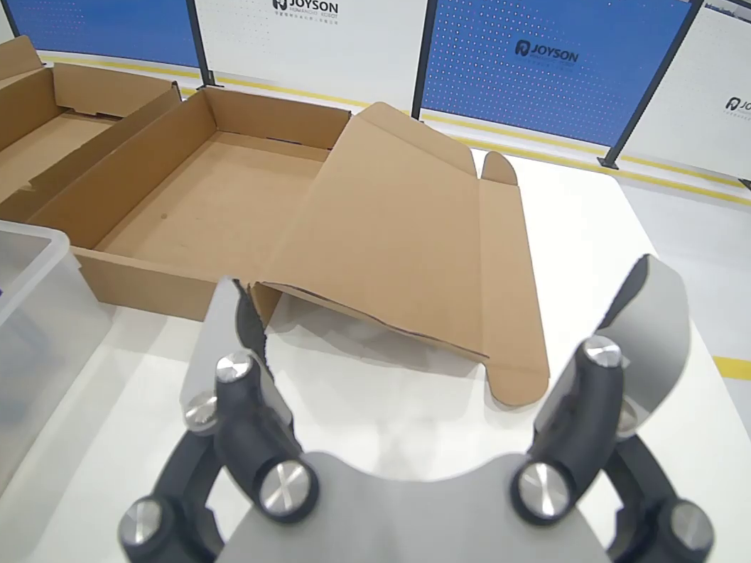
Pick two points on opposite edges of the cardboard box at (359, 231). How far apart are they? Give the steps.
True span ~ 48.1 cm
Edges: (96, 164), (533, 276)
Span in pixels = sqrt((533 - 96)**2 + (276 - 164)**2) = 451 px
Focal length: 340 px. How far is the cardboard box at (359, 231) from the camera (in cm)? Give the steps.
Depth = focal length * true span / span in pixels = 340 * 48.1 / 451 = 36.3 cm
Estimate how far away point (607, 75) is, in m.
2.126
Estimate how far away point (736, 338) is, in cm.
147.7
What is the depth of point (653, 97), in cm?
217.0
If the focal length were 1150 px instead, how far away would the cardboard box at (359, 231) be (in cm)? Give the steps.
Depth = focal length * true span / span in pixels = 1150 * 48.1 / 451 = 122.6 cm
